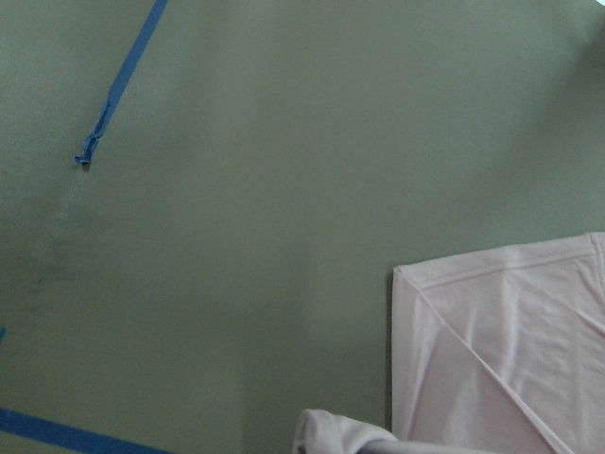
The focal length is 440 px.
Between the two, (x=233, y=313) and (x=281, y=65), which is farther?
(x=281, y=65)

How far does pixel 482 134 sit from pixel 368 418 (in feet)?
0.681

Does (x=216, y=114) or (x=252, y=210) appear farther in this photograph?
(x=216, y=114)

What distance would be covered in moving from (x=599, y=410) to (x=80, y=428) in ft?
0.905

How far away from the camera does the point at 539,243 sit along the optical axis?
279mm

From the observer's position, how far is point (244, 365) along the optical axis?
240 millimetres

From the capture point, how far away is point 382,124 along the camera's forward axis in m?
0.311

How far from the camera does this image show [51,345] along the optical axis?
23.8cm

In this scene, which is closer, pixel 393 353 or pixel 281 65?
pixel 393 353

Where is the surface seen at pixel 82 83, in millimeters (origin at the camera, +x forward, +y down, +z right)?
(310, -103, -155)

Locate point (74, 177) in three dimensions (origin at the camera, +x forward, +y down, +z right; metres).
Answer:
(0.280, -0.033, -0.146)

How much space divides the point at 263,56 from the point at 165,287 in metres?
0.186

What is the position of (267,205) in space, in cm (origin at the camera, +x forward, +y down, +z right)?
(28.0, -1.5, -2.3)

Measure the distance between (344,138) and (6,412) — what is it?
0.252 meters

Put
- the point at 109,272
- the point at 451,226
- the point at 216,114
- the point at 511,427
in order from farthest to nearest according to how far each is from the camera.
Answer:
1. the point at 216,114
2. the point at 451,226
3. the point at 109,272
4. the point at 511,427

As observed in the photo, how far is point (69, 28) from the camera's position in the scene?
329mm

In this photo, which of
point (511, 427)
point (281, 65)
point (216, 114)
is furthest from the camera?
point (281, 65)

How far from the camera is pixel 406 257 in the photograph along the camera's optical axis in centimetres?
27.1

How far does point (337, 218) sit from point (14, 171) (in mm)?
208

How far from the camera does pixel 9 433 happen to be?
0.721 feet

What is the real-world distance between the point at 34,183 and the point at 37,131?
0.040 meters

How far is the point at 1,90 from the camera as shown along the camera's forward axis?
30.4 centimetres

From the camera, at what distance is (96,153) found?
0.945 ft
